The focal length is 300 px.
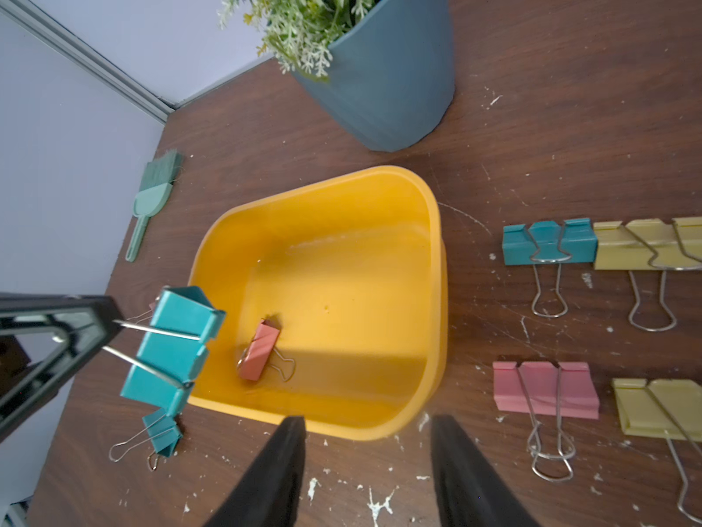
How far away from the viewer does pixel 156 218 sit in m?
0.550

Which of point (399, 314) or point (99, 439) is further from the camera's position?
point (99, 439)

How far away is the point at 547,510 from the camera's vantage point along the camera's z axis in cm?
16.0

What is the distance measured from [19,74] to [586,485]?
33.76 inches

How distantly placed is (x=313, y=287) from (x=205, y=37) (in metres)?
0.484

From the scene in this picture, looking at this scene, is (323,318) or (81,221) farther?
(81,221)

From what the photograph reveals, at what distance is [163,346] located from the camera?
5.32 inches

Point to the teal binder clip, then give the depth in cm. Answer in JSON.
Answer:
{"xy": [173, 347], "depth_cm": 13.5}

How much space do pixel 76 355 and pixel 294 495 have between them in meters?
0.109

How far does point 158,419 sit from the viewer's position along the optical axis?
34.3cm

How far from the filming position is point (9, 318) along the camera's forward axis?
119 millimetres

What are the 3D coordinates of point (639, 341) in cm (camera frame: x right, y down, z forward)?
(16.3, 4.1, 16.3)

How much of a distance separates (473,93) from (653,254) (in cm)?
18.9

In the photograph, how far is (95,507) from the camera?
378 mm

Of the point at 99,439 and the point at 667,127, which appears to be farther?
the point at 99,439

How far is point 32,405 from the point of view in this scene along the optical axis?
11.8 centimetres

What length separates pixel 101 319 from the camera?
4.88 inches

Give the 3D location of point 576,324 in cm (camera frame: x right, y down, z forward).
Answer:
(14.0, 3.5, 18.0)
